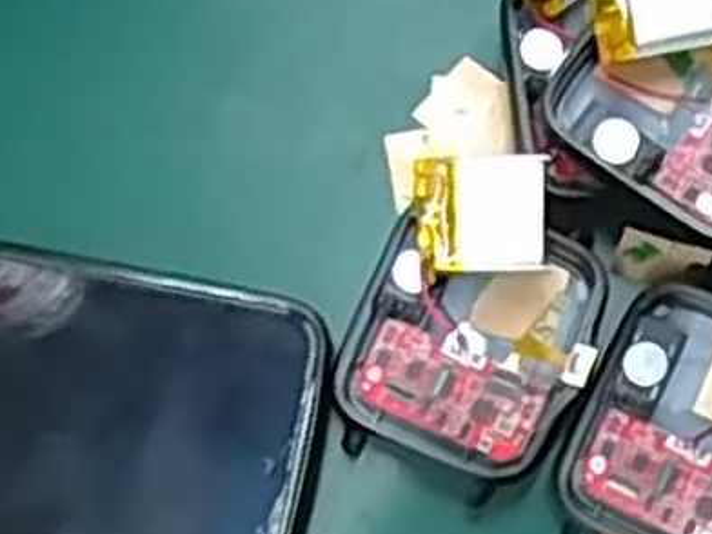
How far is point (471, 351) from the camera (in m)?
0.218
